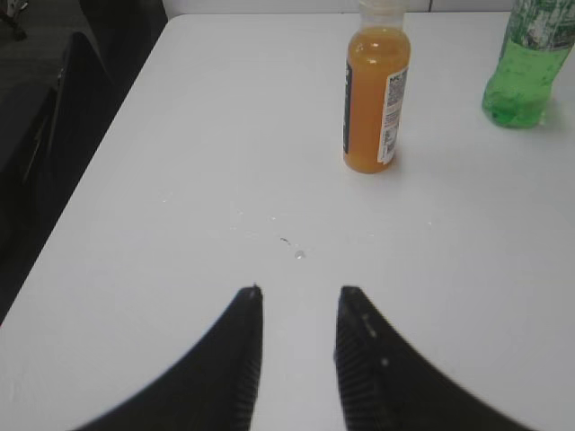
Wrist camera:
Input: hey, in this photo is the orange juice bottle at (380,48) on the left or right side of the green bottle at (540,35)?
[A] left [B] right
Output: A
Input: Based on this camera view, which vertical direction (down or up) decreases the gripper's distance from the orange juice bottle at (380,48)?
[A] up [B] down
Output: A
